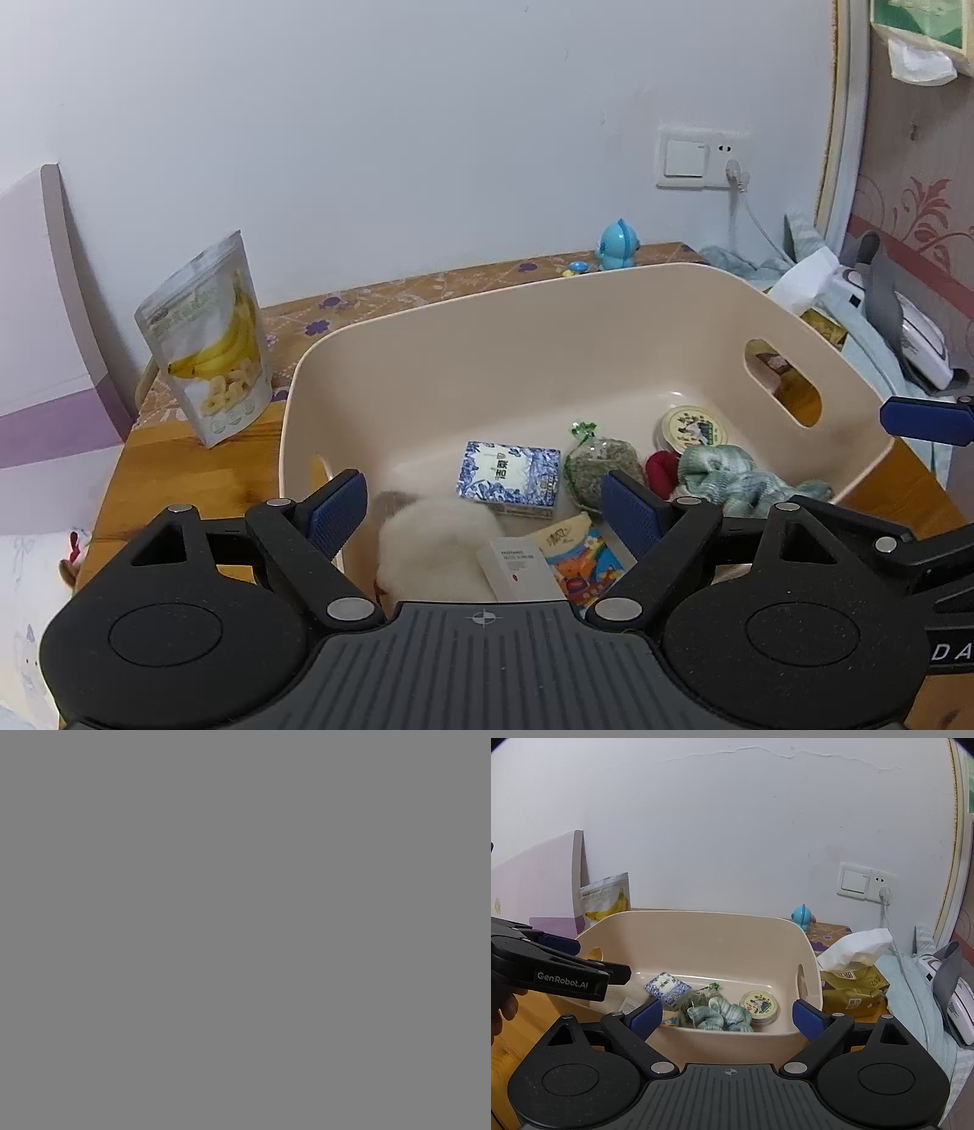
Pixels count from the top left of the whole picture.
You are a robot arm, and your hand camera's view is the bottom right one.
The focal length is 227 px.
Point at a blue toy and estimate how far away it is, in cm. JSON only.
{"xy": [801, 917], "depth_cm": 49.6}
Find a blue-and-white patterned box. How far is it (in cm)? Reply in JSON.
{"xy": [667, 987], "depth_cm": 31.7}
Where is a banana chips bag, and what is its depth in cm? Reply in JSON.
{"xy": [607, 899], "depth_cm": 42.9}
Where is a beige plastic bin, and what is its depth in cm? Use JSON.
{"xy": [702, 937], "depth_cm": 33.8}
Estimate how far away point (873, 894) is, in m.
0.511
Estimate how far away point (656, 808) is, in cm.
50.3
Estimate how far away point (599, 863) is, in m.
0.611
